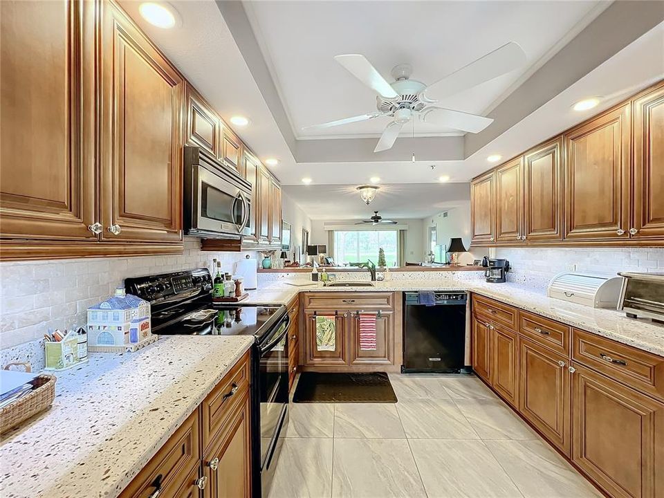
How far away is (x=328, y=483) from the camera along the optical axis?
1659mm

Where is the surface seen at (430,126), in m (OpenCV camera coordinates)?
(0.93, -1.15, 2.76)

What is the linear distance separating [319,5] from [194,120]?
864 mm

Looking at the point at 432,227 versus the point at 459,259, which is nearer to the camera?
the point at 459,259

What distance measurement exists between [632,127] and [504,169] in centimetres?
125

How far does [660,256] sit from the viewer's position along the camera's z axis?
74.5 inches

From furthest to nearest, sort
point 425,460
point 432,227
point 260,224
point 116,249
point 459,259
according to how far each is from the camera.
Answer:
point 432,227 → point 459,259 → point 260,224 → point 425,460 → point 116,249

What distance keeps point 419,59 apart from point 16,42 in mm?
1865

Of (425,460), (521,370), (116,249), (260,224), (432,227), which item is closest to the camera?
(116,249)

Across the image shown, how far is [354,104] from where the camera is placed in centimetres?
236

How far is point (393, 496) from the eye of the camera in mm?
1579

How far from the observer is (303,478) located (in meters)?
1.69

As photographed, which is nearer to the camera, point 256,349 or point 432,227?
point 256,349

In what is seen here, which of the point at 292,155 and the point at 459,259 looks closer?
the point at 292,155

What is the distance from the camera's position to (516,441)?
2006 millimetres

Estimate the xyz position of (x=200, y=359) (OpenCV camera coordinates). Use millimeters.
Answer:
(-500, 418, 1107)

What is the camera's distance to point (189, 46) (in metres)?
1.32

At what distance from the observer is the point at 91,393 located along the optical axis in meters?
0.85

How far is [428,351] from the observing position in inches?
119

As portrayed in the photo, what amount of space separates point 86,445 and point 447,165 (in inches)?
132

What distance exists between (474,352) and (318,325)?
5.27ft

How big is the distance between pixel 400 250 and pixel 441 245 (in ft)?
7.87

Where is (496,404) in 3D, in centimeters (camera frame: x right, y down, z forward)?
(139, 131, 247)
